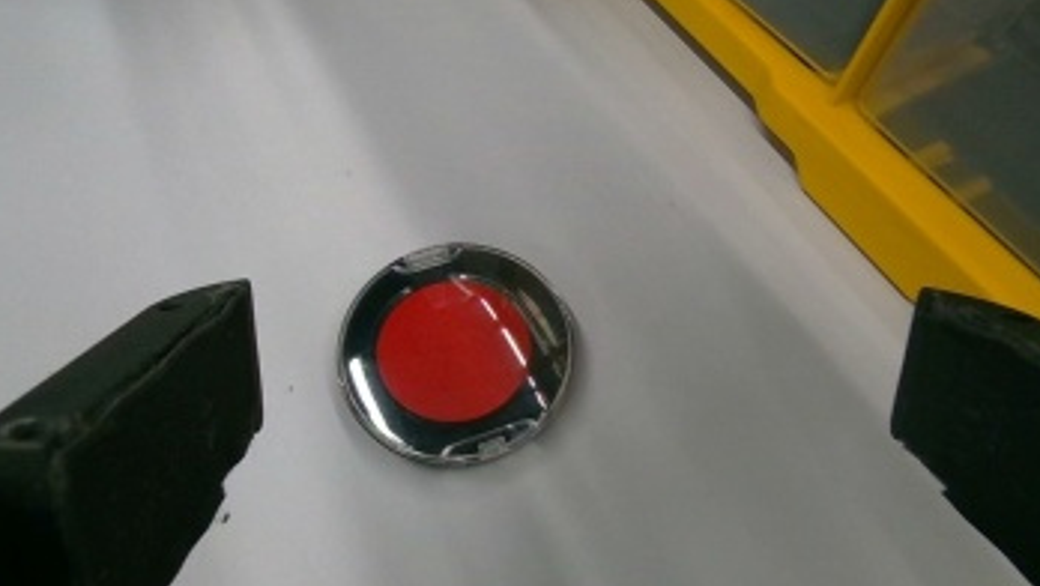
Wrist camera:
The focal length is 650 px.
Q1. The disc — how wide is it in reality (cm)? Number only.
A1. 6.2

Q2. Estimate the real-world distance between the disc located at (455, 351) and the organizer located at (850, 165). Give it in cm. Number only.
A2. 12.6

